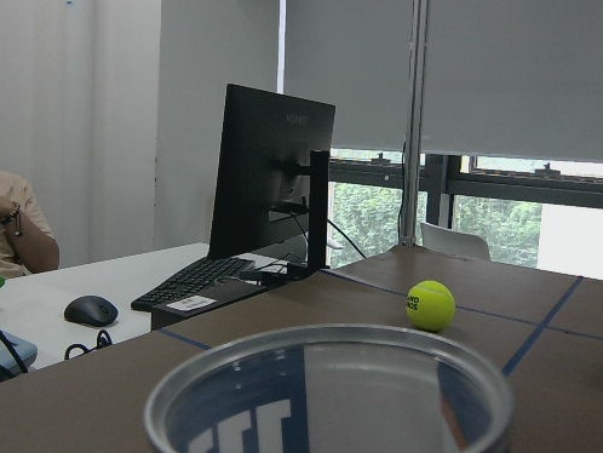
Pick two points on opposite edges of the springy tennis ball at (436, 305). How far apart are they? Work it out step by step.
Actual size ≈ 6.6 cm
Edge pixels: (406, 305), (454, 305)
Size in pixels = 454 - 406 = 48 px
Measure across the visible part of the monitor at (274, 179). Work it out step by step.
Actual size ≈ 31.2 cm
Edge pixels: (267, 245), (284, 94)
Size in pixels = sqrt((284 - 267)^2 + (245 - 94)^2) = 152 px
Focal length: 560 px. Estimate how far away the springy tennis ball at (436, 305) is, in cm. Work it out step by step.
Distance from the camera = focal length * actual size / size in pixels = 560 * 6.6 / 48 = 77.0 cm
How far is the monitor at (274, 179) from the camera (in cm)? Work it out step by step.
Distance from the camera = focal length * actual size / size in pixels = 560 * 31.2 / 152 = 114.9 cm
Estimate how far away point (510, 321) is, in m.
0.848
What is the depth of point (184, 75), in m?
2.436
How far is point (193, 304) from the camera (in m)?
0.960
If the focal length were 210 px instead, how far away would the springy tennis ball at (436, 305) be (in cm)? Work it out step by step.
Distance from the camera = focal length * actual size / size in pixels = 210 * 6.6 / 48 = 28.9 cm
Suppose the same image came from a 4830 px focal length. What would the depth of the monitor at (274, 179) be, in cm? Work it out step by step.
Distance from the camera = focal length * actual size / size in pixels = 4830 * 31.2 / 152 = 991.4 cm
